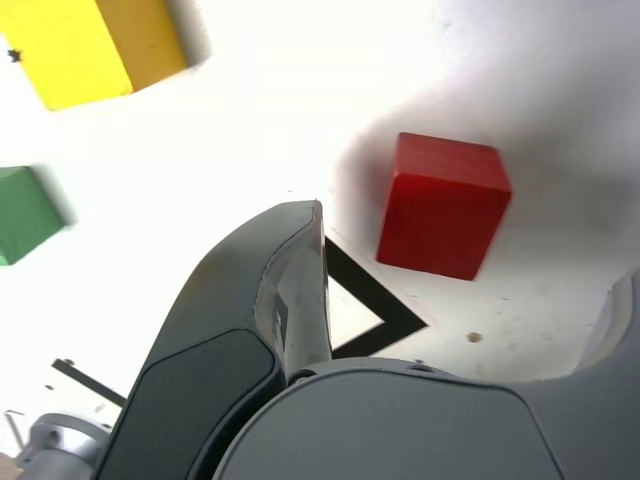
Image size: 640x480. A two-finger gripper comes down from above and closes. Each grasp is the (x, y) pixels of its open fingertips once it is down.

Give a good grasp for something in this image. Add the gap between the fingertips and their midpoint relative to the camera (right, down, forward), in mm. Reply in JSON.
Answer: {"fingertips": [[330, 174], [543, 207]], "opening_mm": 89, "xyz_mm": [50, -21, 165]}

